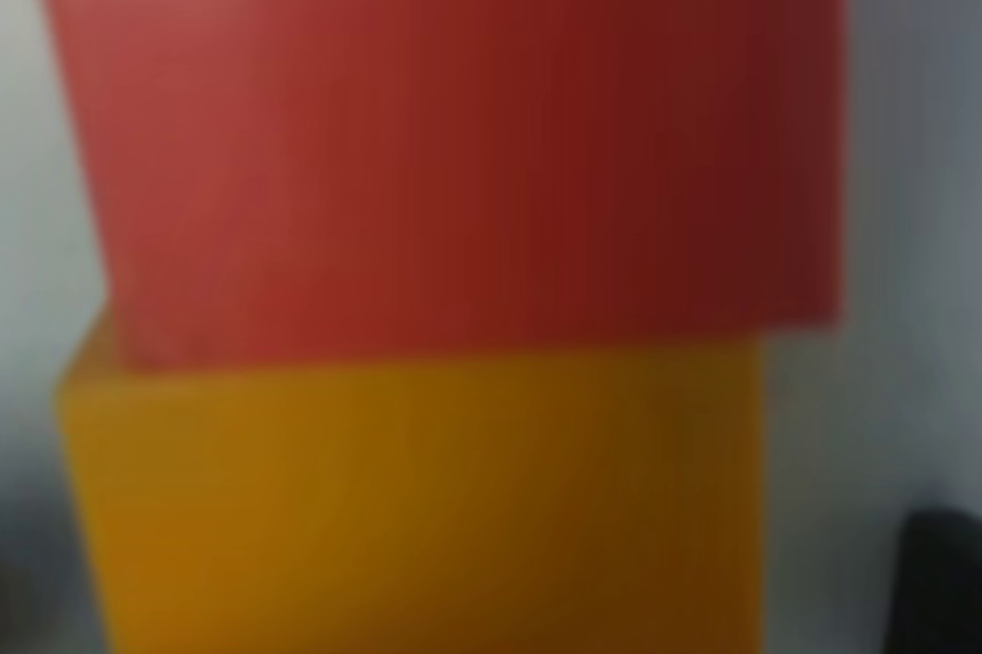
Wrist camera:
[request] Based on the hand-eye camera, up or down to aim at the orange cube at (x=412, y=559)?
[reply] up
